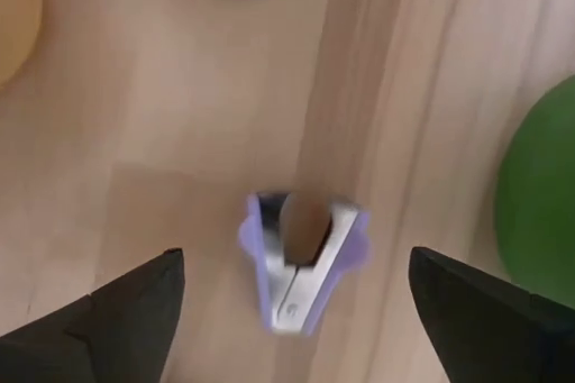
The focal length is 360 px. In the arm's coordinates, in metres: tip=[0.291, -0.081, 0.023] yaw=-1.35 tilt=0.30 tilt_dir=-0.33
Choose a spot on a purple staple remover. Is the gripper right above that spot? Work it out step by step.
Purple staple remover: pixel (302, 261)
Spot straight below the gripper: (282, 243)
Gap right in the picture ≈ 0.010 m
Gap up in the picture ≈ -0.008 m
Picture right, in the arm's axes = (cos(yaw), sin(yaw)) = (cos(-1.35), sin(-1.35)) = (0.219, -0.976)
Picture up, in the arm's axes = (-sin(yaw), cos(yaw)) = (0.976, 0.219)
Move = gap right × picture right + gap up × picture up = 0.010 × (0.219, -0.976) + (-0.008) × (0.976, 0.219) = (-0.006, -0.012) m
Target = tip + move = (0.291, -0.081) + (-0.006, -0.012) = (0.285, -0.093) m
Length of the move = √((-0.006)² + (-0.012)²) = 0.013 m
Lined up (within 0.02 m)? 0.013 < 0.02, so yes
